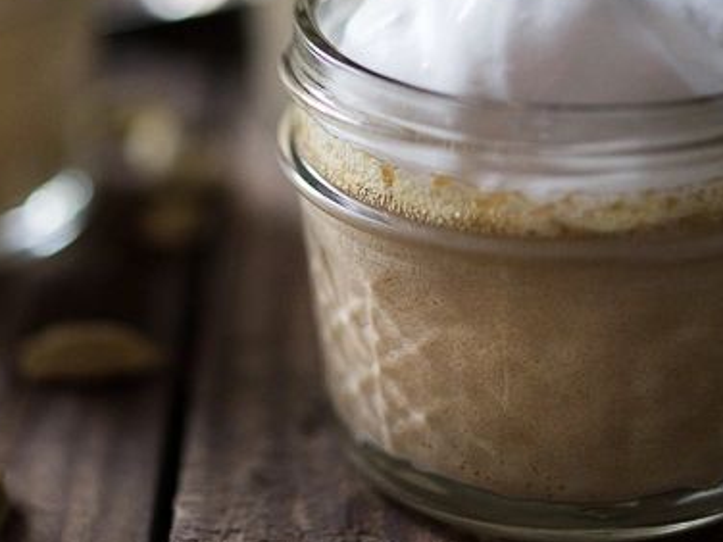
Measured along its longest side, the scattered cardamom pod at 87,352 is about 2 centimetres.
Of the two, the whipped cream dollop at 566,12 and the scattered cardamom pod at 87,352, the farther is the scattered cardamom pod.
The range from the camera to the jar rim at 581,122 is 35 centimetres.
